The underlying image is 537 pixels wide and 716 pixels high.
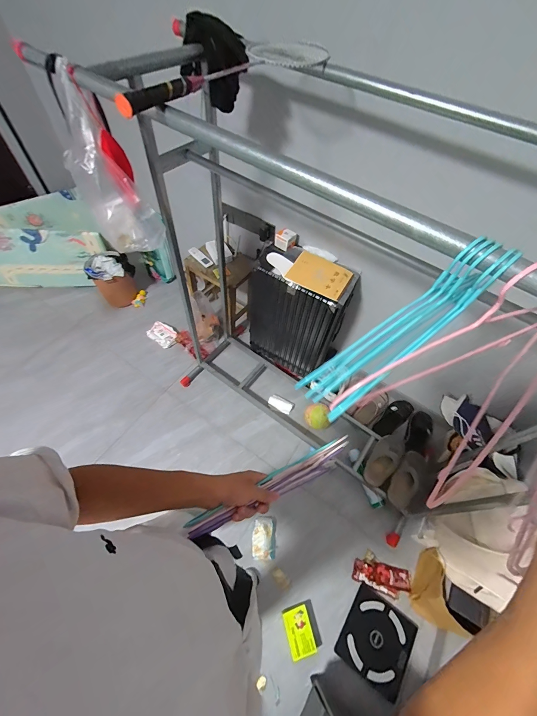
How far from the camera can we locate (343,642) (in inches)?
47.66

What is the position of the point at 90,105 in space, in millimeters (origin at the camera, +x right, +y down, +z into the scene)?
(-423, -600, 693)

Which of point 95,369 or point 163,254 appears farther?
point 163,254

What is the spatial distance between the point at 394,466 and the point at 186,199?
4.981 ft

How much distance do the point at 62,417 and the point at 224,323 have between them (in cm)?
106.3

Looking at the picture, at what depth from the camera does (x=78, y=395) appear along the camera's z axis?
5.442ft

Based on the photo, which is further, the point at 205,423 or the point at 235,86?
the point at 205,423

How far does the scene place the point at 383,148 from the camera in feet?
3.91

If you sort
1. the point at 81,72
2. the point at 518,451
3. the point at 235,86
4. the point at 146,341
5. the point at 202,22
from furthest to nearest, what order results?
the point at 146,341 → the point at 518,451 → the point at 235,86 → the point at 202,22 → the point at 81,72

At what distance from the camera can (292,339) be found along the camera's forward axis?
5.293ft

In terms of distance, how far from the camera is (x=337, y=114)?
1.10m

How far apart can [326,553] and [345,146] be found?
5.915ft

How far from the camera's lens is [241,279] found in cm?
160.0

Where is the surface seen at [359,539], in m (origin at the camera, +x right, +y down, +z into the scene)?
(0.427, 0.858, 1.375)

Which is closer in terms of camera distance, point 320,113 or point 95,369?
point 320,113

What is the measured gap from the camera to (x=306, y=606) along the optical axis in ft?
3.98

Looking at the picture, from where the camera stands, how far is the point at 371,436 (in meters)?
1.56

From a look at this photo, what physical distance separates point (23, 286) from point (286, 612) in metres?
2.59

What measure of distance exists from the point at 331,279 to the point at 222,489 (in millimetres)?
1039

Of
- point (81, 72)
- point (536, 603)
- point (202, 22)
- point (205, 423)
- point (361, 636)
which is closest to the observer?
point (536, 603)

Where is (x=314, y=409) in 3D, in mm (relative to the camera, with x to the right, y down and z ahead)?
(249, 280, 1591)

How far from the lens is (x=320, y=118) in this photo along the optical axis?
3.689 feet

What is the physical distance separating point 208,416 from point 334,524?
0.86 metres
